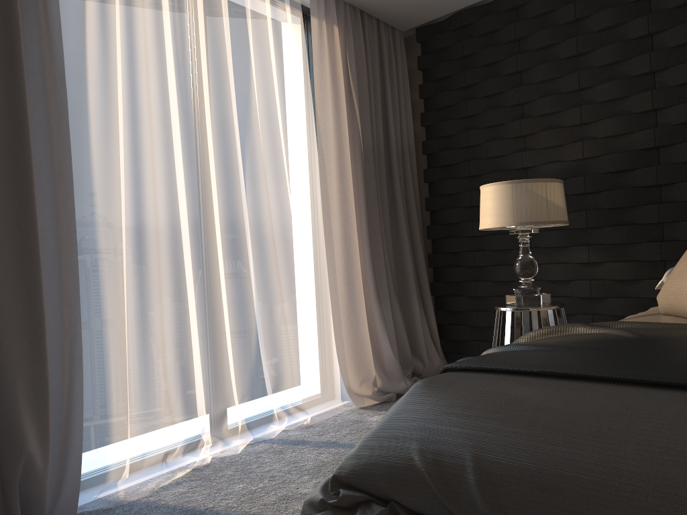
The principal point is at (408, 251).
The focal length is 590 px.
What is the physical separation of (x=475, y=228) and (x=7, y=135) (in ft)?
8.58

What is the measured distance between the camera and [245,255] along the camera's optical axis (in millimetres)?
2907

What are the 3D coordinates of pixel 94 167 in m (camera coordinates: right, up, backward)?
(-1.24, 0.33, -2.34)

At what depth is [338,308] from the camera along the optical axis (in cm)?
352

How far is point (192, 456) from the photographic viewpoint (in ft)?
8.67

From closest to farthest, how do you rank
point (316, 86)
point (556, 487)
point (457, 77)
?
point (556, 487), point (316, 86), point (457, 77)

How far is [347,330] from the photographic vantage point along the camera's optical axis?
355 cm

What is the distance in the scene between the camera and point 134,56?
2.49 meters

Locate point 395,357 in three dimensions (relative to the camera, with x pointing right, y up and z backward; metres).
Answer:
(-0.08, -0.65, -3.61)

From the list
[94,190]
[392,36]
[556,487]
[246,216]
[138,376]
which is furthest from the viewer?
[392,36]

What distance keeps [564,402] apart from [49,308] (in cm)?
180

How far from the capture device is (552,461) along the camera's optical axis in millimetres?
1153

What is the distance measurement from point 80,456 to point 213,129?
5.11 feet

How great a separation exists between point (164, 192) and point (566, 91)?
226 centimetres

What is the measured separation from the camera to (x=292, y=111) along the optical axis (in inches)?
129

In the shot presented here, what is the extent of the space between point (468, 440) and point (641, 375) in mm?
401

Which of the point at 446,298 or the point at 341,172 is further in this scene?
the point at 446,298

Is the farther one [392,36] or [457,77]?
[392,36]

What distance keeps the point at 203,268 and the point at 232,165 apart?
53cm

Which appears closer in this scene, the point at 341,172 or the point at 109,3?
the point at 109,3

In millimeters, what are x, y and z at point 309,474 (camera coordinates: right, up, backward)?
(-416, -936, -2479)

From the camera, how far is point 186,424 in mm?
2645

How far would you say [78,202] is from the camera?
7.46ft
